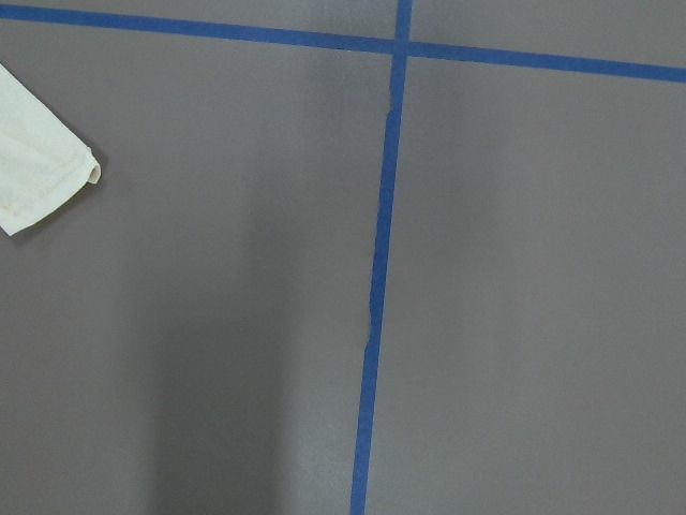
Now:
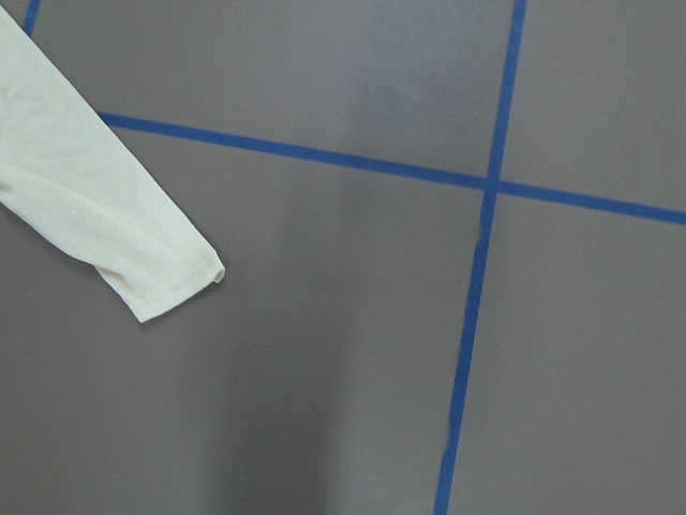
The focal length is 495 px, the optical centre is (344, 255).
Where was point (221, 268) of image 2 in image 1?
[95, 165]
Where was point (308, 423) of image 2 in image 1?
[215, 330]
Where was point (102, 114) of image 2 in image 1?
out of view
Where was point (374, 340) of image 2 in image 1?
[281, 233]
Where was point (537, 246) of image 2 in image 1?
[454, 113]
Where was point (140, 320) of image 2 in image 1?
[9, 233]
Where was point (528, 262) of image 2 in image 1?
[446, 131]
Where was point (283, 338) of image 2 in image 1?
[178, 240]
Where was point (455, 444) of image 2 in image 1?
[378, 337]
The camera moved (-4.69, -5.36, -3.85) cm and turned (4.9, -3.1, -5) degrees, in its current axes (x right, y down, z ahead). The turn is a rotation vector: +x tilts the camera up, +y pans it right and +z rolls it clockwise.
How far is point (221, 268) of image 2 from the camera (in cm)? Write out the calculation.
Match in image 1: (95, 165)
Lens distortion: small
Corrected for the turn = (95, 165) rotated by (-4.9, 3.1, 5) degrees = (137, 190)
Parallax in x = 137 - 221 = -84 px
Pixels from centre = 137 - 344 = -207 px
Depth = (focal length * move right - pixels from centre * move ahead) / parallax = (495 * (-4.69) - (-207) * (-3.85)) / (-84) = (-2321.55 - 796.95) / (-84) = -3118.5 / (-84) = 37.1 cm
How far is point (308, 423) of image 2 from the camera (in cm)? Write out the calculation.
Match in image 1: (215, 330)
Lens distortion: small
Corrected for the turn = (215, 330) rotated by (-4.9, 3.1, 5) degrees = (234, 362)
Parallax in x = 234 - 308 = -74 px
Pixels from centre = 234 - 344 = -110 px
Depth = (focal length * move right - pixels from centre * move ahead) / parallax = (495 * (-4.69) - (-110) * (-3.85)) / (-74) = (-2321.55 - 423.5) / (-74) = -2745.05 / (-74) = 37.1 cm
